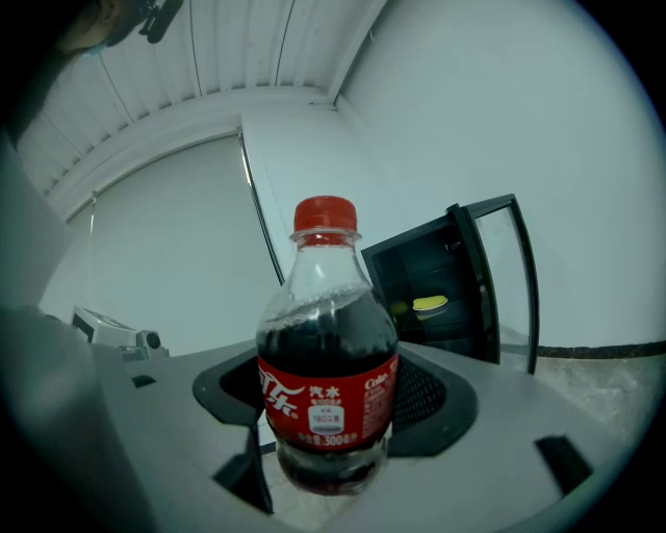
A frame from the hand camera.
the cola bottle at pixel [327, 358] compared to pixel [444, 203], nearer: cola bottle at pixel [327, 358]
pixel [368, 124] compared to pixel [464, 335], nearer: pixel [464, 335]
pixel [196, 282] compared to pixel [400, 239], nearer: pixel [400, 239]
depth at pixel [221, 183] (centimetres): 100
